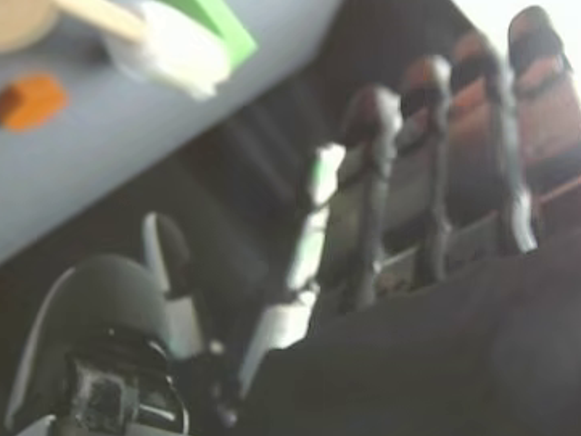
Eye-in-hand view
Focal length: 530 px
Q: What distance is point column 36, row 271 from the camera at? Measure in centimeters. Number only.
A: 78.9
Q: In this picture, how far from the camera is point column 82, row 229? Measure in centimeters. Number only.
A: 79.5
Q: Point column 169, row 172 — depth? Measure in centimeters. Number only.
A: 81.4
